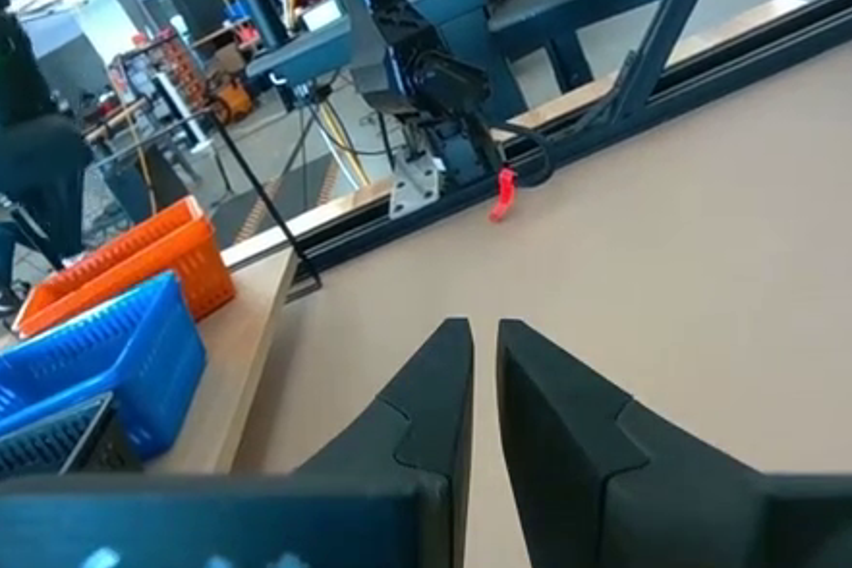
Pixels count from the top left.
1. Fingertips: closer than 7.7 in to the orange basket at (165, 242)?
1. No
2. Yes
1.
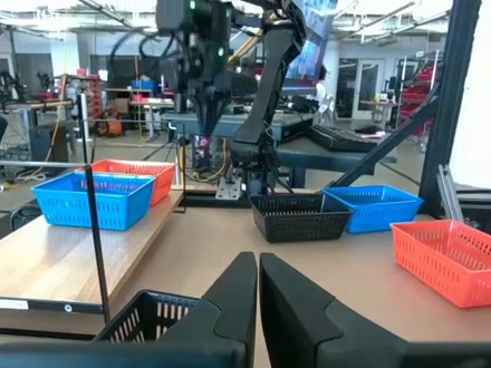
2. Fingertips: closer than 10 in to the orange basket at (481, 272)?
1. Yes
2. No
2.
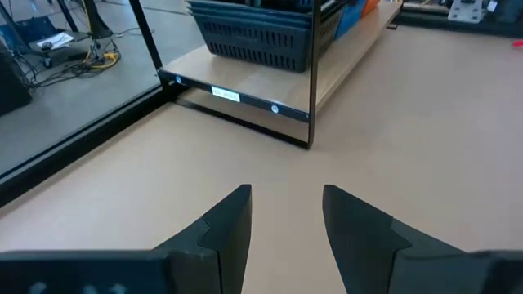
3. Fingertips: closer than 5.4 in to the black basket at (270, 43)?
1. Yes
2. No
2.
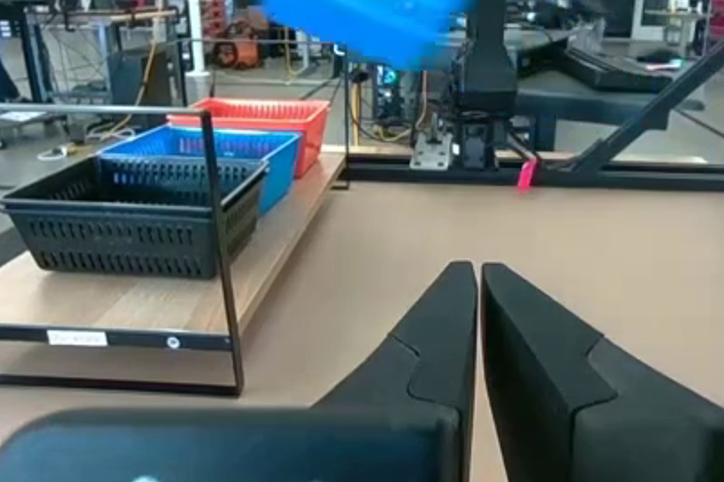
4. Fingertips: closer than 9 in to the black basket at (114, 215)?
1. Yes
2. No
2.
